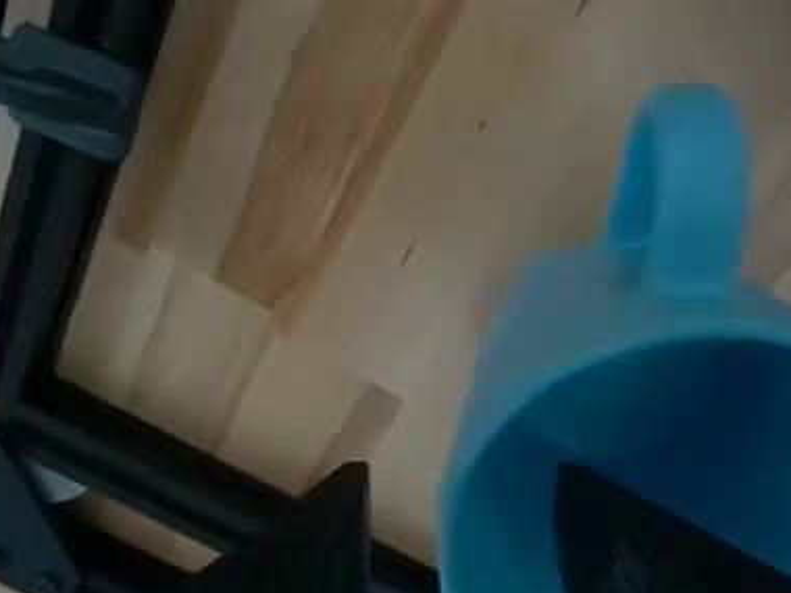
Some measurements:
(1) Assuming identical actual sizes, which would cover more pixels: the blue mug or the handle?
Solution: the handle
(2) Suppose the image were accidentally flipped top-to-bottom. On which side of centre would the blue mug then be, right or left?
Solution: right
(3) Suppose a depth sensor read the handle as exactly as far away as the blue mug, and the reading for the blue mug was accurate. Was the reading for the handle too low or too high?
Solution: too high
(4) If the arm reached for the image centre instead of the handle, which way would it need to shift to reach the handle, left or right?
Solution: right
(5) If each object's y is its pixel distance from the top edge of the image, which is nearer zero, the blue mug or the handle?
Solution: the handle
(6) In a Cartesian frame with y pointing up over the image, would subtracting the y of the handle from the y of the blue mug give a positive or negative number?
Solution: negative
